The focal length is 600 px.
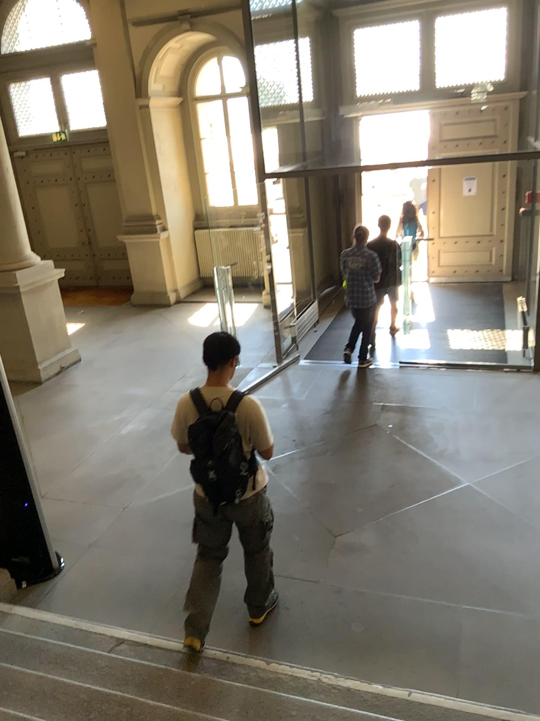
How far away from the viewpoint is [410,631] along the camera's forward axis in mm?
3457

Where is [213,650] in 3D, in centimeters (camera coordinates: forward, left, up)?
(328, 30, -163)

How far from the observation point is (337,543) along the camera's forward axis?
4234mm

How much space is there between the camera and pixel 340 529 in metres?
4.38

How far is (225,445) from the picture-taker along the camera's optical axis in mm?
2971

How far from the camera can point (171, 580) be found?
13.4 ft

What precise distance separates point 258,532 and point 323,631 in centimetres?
71

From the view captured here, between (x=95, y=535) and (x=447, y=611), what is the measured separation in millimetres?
2579

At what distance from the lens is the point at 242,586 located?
13.0ft

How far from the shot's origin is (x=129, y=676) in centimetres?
295

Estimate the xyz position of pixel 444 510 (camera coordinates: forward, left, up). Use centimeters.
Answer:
(446, -131, -117)

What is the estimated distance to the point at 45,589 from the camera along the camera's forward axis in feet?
13.1

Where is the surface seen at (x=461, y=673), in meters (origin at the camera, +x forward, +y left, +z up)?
(3.14, -1.01, -1.68)

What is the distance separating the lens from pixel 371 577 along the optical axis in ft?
12.8
